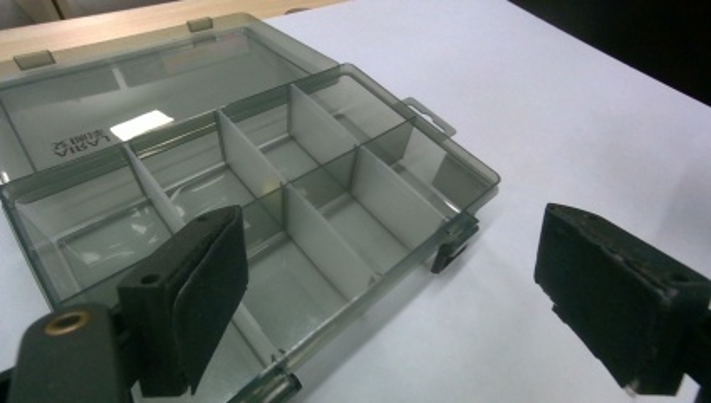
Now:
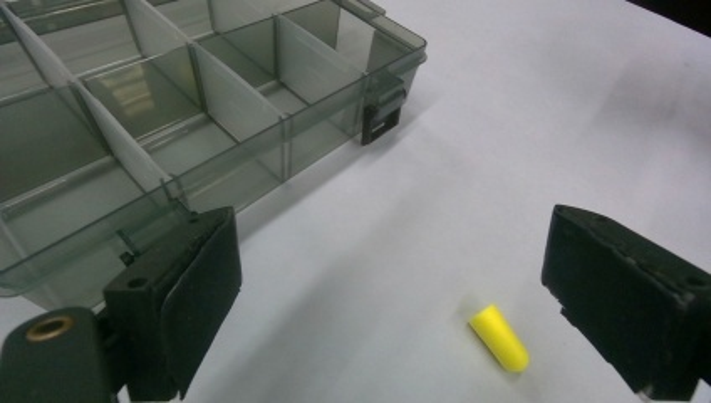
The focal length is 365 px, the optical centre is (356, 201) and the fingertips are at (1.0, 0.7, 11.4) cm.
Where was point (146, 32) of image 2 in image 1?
[238, 154]
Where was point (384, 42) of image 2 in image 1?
[456, 165]
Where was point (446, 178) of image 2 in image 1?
[512, 310]
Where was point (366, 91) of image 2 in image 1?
[446, 232]
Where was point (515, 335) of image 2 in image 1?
out of view
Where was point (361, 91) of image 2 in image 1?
[442, 233]
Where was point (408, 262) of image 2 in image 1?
out of view
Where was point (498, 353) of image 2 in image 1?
out of view
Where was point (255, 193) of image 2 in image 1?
[336, 329]
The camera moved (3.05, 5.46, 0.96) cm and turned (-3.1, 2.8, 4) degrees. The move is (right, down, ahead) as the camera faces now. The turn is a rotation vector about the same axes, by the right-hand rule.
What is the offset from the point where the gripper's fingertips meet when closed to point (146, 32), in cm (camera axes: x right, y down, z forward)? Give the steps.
Match in image 1: (238, 154)
Lens distortion: small
Without the rotation = (238, 154) rotated by (3.1, -2.8, -4) degrees = (213, 142)
Shift in y = 142 − 32 = 110 px
Pixels from centre = 142 − 201 = -59 px
Depth = (focal length × move down − pixels from centre × move ahead) / shift = (365 × 5.46 − (-59) × 0.96) / 110 = (1992.9 − (-56.64)) / 110 = 2049.54 / 110 = 18.6 cm
Right of the camera = (x − centre x) × depth / focal length = (146 − 356) × 18.6 / 365 = -10.7 cm
Down from the camera = (y − centre y) × depth / focal length = (32 − 201) × 18.6 / 365 = -8.6 cm
From the fingertips = (right, down, depth) − fingertips = (-10.7, -8.6, 18.6) − (1.0, 0.7, 11.4) = (-11.7, -9.3, 7.2) cm
Is that point where the fingertips would close? no
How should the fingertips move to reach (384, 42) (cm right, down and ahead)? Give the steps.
Match in image 1: (456, 165)
Lens distortion: small
Without the rotation = (456, 165) rotated by (3.1, -2.8, -4) degrees = (434, 139)
Shift in y = 139 − 42 = 97 px
Pixels from centre = 139 − 201 = -62 px
Depth = (focal length × move down − pixels from centre × move ahead) / shift = (365 × 5.46 − (-62) × 0.96) / 97 = (1992.9 − (-59.52)) / 97 = 2052.42 / 97 = 21.2 cm
Right of the camera = (x − centre x) × depth / focal length = (384 − 356) × 21.2 / 365 = 1.6 cm
Down from the camera = (y − centre y) × depth / focal length = (42 − 201) × 21.2 / 365 = -9.2 cm
From the fingertips = (right, down, depth) − fingertips = (1.6, -9.2, 21.2) − (1.0, 0.7, 11.4) = (0.6, -9.9, 9.8) cm
Is that point where the fingertips would close? no
